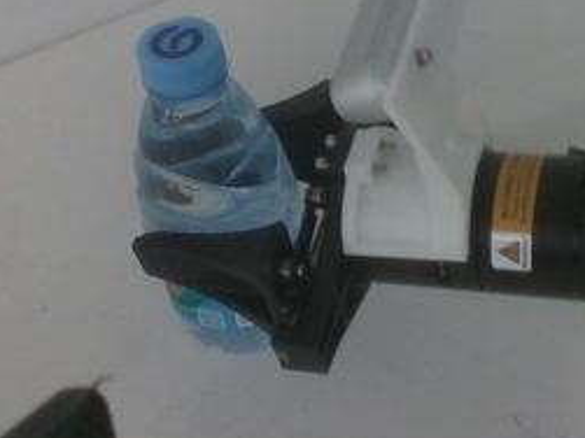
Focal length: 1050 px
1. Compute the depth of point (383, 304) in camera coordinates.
approximately 512 millimetres
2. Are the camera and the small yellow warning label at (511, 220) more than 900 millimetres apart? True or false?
false
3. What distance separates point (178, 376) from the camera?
approximately 498 millimetres
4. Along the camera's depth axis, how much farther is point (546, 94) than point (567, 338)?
approximately 111 millimetres
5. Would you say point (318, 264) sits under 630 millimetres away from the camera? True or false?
true
